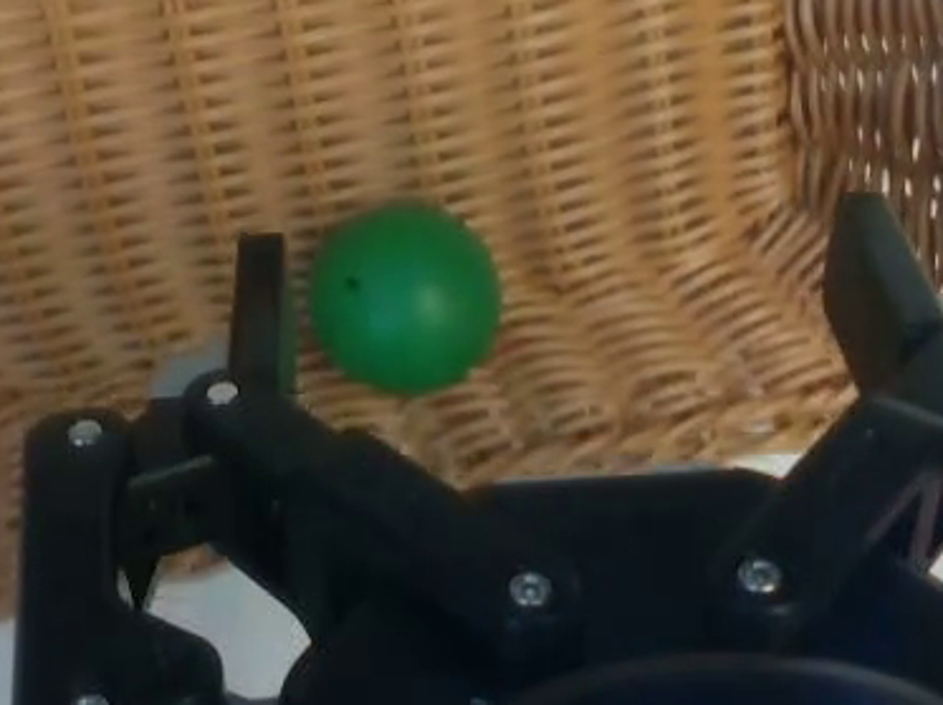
### Tell me the width of the ball in the real world. (Unit: inches)
1.7

### the depth at the ball? (Unit: inches)
13.5

